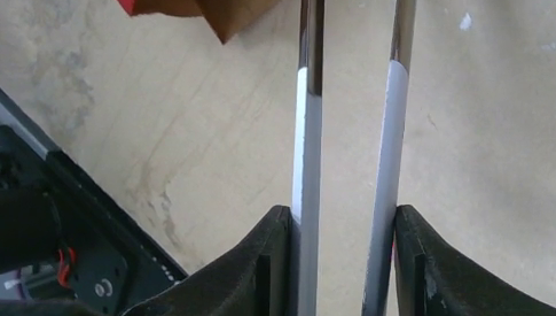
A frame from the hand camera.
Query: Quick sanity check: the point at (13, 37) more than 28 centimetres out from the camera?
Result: yes
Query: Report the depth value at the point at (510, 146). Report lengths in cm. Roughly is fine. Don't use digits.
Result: twenty centimetres
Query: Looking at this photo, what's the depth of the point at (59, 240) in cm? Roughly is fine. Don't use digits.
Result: forty-one centimetres
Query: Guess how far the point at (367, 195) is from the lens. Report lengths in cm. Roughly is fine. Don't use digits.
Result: twenty-five centimetres
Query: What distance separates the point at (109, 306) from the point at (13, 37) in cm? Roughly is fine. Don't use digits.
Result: twenty-four centimetres
